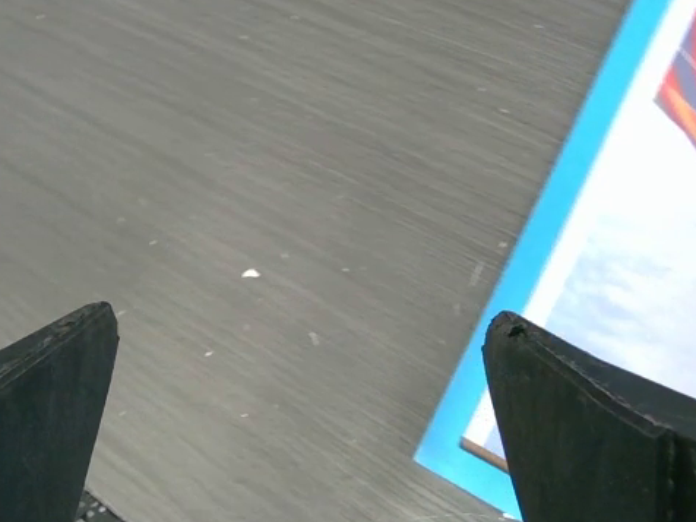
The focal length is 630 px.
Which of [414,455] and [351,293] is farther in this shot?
[351,293]

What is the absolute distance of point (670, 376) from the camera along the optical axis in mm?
369

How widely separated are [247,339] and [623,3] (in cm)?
33.6

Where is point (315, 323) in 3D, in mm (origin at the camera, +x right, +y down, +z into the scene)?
(-23, 42, 427)

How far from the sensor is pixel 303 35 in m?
0.468

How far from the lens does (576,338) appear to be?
384 millimetres

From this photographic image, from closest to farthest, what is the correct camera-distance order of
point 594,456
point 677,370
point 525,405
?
1. point 594,456
2. point 525,405
3. point 677,370

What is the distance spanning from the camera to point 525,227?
409 mm

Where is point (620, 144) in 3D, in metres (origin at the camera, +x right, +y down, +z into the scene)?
(0.168, -0.073, 0.399)

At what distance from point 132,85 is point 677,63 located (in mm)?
390

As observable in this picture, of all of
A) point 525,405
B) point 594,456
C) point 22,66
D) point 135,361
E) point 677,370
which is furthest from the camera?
point 22,66

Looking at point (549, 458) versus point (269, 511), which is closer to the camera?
point (549, 458)

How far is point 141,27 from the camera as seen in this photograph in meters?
0.501

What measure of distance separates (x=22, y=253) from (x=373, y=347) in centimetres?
29.1

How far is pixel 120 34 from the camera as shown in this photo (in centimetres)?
50.4

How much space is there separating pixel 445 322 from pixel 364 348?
55 mm

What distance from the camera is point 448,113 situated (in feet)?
1.421

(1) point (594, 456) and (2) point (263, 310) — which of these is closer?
(1) point (594, 456)

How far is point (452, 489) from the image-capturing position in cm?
39.1

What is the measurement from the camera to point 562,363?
0.356ft

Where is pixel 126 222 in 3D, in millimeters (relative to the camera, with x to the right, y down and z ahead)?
(-169, -29, 472)

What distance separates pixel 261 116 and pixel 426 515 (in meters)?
0.294

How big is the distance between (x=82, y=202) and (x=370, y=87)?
240mm
